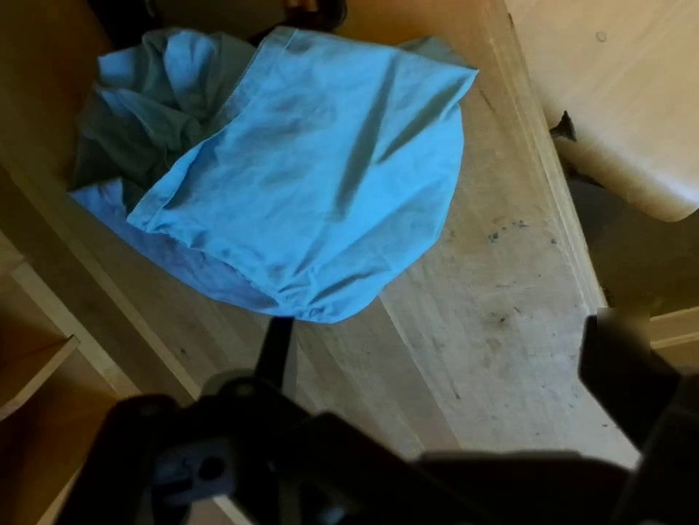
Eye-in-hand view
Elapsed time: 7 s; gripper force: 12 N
> Give the range difference of the spot at pixel x=607, y=47 relative to the spot at pixel x=381, y=327.
About 13.5 centimeters
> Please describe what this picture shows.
A crumpled blue cloth lies on a worn wooden surface, with the dark jaws of a gripper visible at the bottom of the picture.
> depth from camera for the point @ x=491, y=343
About 53.3 centimeters
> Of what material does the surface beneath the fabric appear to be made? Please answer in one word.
Wood
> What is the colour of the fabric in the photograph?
The fabric is blue.
> The cloth @ x=323, y=161 closer than 60 centimeters to the lens?
Yes
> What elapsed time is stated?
7 s
